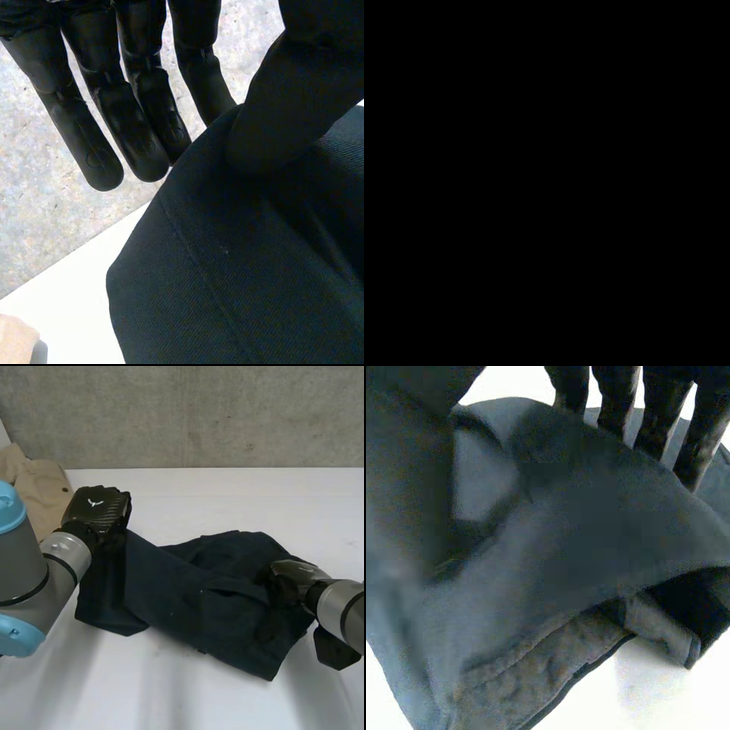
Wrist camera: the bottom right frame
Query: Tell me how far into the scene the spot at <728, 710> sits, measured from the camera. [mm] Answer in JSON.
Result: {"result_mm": 146}
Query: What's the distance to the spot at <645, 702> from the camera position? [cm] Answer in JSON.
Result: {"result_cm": 15.5}
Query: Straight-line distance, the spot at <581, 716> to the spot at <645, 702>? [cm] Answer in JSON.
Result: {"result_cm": 3.4}
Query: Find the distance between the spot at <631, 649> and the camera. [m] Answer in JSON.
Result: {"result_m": 0.176}
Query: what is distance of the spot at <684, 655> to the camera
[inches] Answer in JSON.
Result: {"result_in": 6.4}
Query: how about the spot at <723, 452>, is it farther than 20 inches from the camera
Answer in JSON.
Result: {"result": false}
